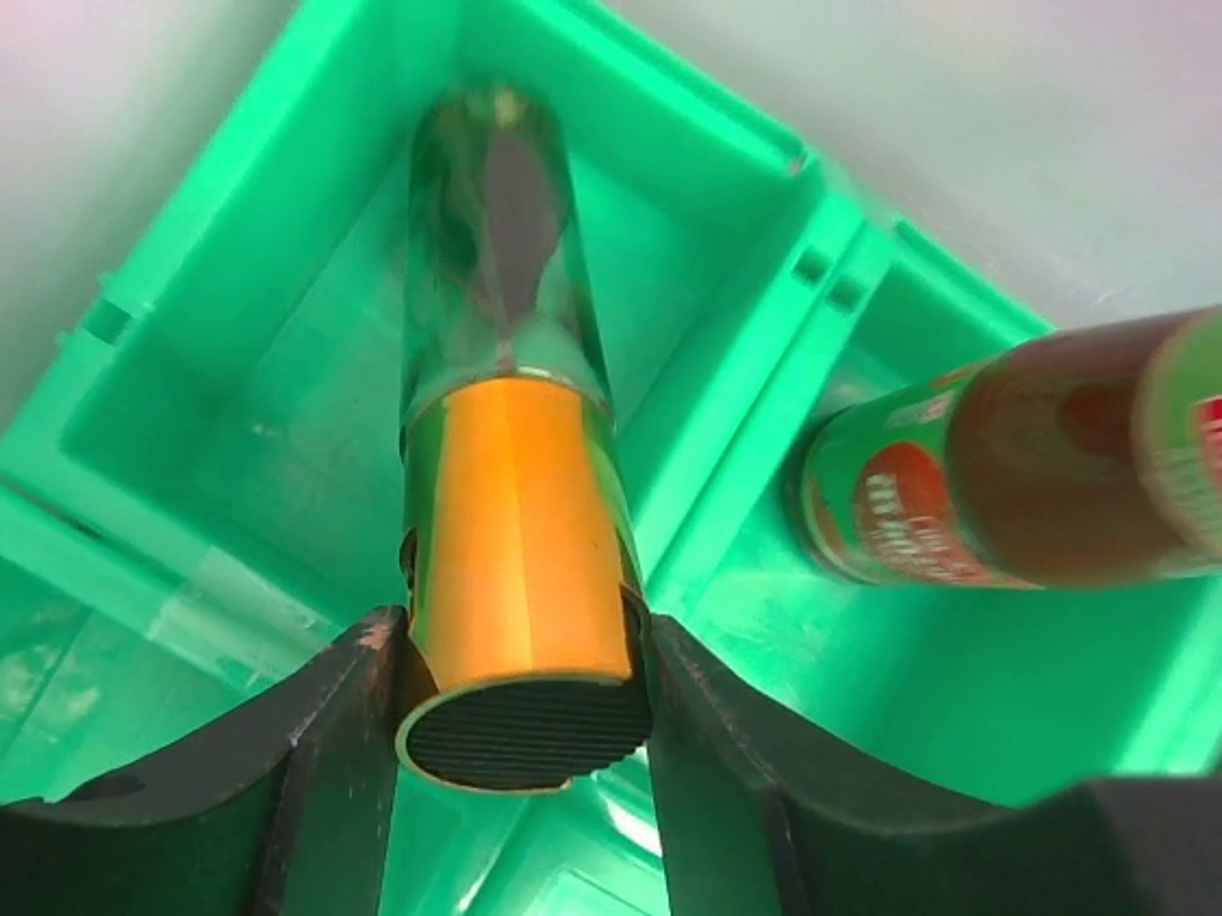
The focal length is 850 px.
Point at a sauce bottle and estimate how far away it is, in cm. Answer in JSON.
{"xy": [1071, 461], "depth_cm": 14.6}
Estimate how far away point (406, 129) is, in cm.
23.6
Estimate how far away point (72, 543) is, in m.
0.152
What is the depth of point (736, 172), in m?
0.221
